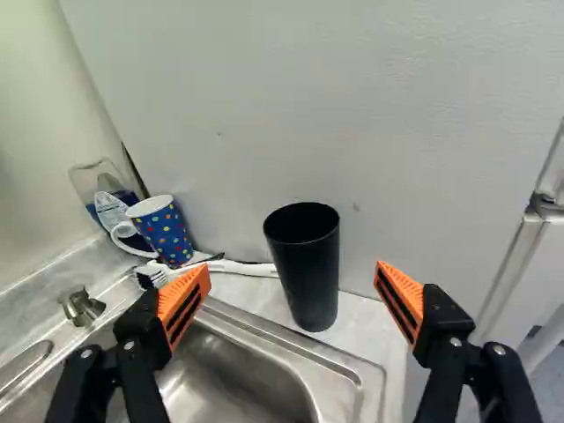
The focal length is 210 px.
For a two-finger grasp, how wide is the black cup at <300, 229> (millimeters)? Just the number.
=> 73
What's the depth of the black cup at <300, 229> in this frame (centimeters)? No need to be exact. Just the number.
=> 29
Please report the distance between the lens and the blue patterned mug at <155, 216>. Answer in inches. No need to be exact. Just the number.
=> 16
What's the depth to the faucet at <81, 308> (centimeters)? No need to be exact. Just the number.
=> 36
